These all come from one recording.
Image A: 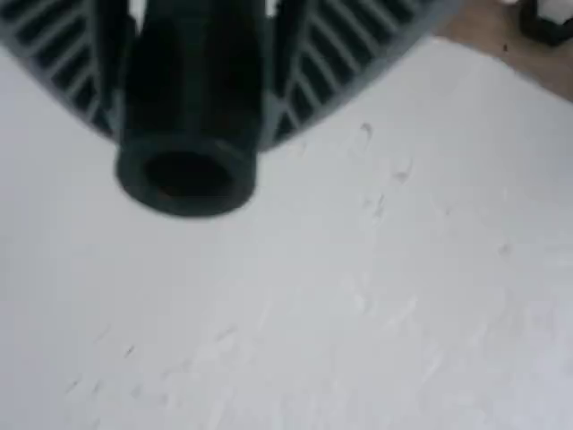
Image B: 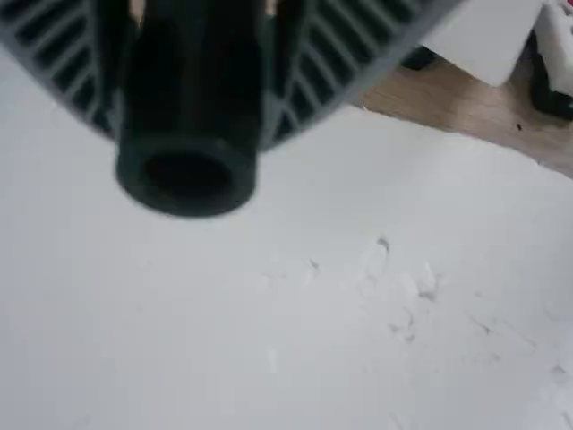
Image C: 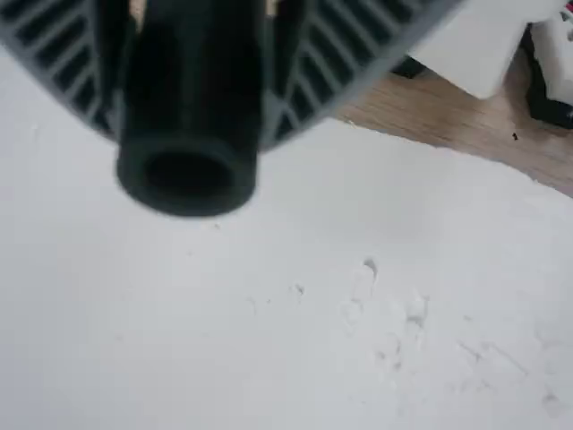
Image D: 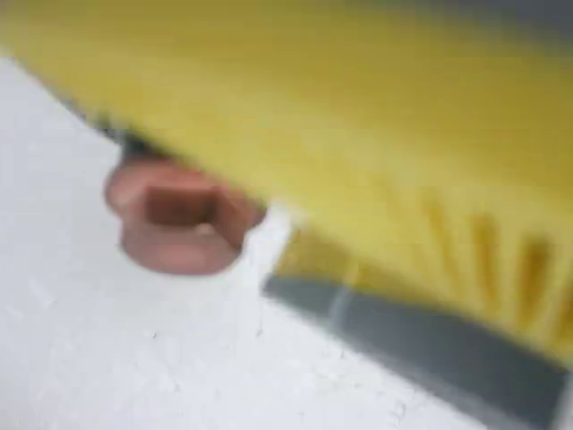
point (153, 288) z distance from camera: 8.9 inches
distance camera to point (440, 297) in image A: 10.7 inches
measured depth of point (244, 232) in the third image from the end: 9.7 inches
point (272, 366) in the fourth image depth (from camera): 8.4 inches
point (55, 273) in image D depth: 8.8 inches
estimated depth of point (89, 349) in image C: 9.5 inches
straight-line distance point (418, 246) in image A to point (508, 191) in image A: 2.6 inches
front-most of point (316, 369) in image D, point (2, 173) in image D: point (316, 369) in image D
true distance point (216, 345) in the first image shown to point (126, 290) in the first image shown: 2.7 inches
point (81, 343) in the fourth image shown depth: 8.2 inches
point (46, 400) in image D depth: 7.5 inches
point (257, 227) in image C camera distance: 9.4 inches
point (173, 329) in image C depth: 9.6 inches
